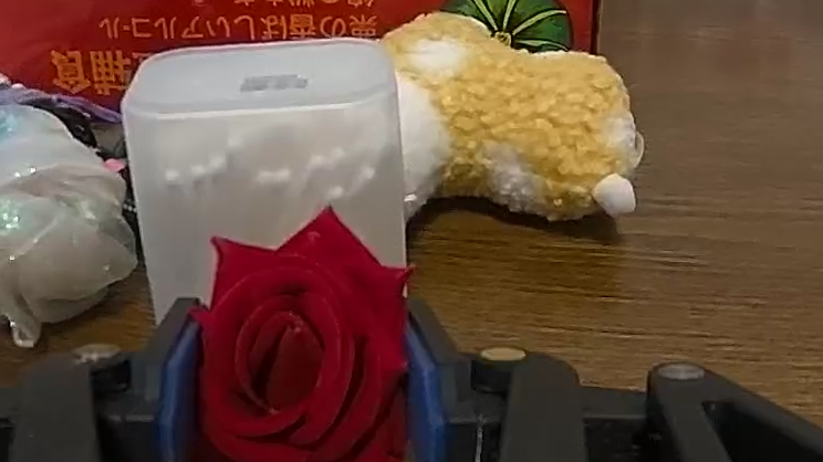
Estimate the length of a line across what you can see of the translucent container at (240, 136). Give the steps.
Actual size ≈ 6.3 cm
Opposite edges: (132, 189), (399, 149)
Size in pixels = √((399 − 132)² + (189 − 149)²) = 270 px
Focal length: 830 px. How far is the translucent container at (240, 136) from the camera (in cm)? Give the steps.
Distance from the camera = focal length × actual size / size in pixels = 830 × 6.3 / 270 = 19.4 cm
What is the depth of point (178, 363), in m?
0.11
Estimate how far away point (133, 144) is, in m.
0.19
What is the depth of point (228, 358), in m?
0.12
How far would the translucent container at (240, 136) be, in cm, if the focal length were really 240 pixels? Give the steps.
Distance from the camera = focal length × actual size / size in pixels = 240 × 6.3 / 270 = 5.6 cm
